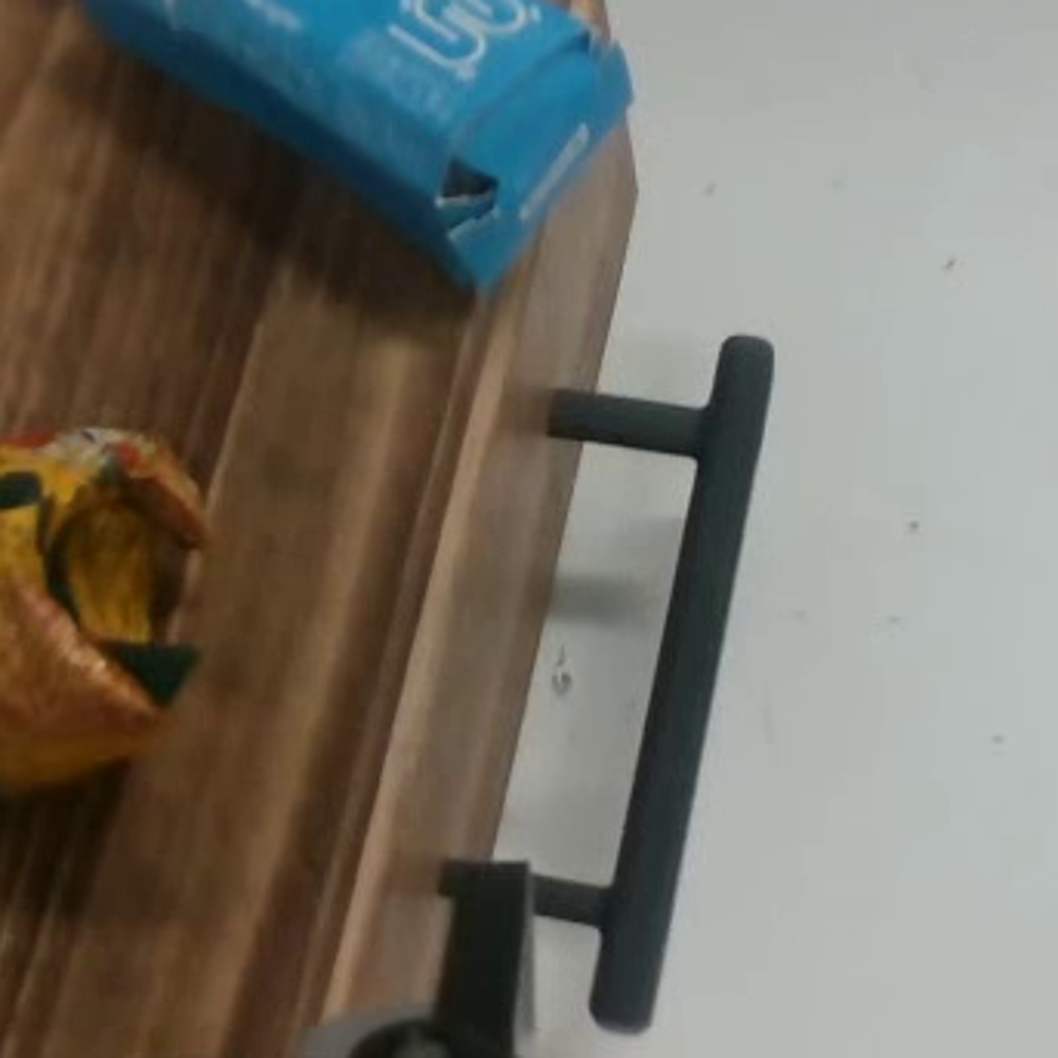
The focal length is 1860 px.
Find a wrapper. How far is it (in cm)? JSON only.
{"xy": [23, 615], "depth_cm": 32.6}
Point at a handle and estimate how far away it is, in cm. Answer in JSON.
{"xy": [677, 680], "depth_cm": 45.2}
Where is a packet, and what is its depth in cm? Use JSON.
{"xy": [353, 35], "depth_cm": 39.0}
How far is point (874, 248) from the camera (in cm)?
57.0
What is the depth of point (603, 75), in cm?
40.1
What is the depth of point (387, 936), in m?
0.393
